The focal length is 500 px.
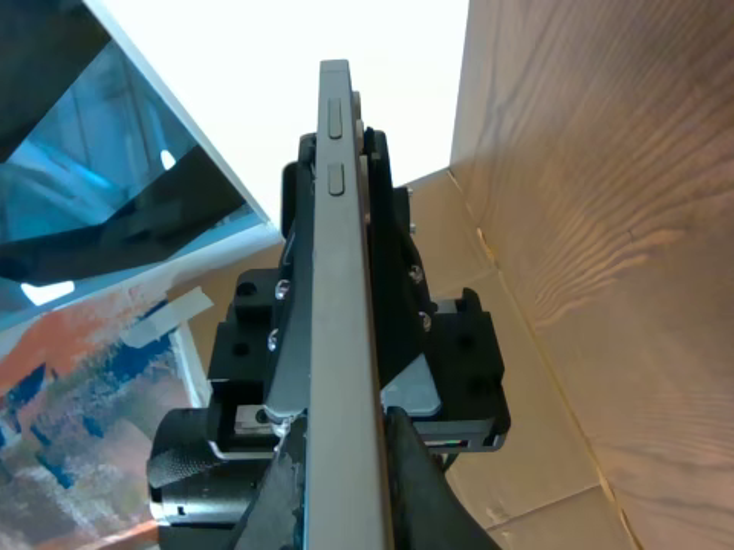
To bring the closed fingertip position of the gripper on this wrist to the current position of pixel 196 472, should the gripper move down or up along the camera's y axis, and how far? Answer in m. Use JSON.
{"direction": "down", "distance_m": 0.055}

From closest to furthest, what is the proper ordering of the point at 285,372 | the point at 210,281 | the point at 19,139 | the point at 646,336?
the point at 285,372, the point at 646,336, the point at 19,139, the point at 210,281

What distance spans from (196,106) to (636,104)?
1.511 ft

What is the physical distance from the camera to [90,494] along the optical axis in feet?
2.866

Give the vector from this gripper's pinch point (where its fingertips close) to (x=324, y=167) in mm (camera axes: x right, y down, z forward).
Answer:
(-3, -58, 12)

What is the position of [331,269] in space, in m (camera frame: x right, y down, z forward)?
(-0.006, -0.001, 0.087)

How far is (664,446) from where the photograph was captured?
0.558 m

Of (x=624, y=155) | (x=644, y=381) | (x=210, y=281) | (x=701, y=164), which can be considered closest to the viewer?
(x=701, y=164)

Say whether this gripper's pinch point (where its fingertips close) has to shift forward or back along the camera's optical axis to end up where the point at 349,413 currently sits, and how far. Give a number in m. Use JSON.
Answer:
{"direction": "back", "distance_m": 0.026}

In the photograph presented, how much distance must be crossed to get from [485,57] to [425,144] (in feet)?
0.863

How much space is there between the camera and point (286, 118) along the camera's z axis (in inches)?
25.76

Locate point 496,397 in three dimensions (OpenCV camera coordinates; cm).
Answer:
(4.1, 4.0, 16.3)

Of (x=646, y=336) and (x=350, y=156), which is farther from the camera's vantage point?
(x=646, y=336)

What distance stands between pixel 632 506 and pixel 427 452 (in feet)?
2.674

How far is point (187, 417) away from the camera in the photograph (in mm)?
239

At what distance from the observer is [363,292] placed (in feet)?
0.275

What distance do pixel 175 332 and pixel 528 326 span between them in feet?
2.123

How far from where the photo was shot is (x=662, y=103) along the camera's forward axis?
0.348 metres

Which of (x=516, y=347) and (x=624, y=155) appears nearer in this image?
(x=624, y=155)

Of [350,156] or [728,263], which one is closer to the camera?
[350,156]

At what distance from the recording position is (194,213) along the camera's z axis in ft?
2.906

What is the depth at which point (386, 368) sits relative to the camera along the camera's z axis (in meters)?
0.134

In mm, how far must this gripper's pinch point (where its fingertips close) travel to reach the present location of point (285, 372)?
45

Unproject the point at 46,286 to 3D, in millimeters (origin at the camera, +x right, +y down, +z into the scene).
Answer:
(-647, 23, 956)

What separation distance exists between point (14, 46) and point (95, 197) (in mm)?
306

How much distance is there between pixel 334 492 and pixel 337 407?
0.038 ft

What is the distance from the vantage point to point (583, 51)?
1.340 ft
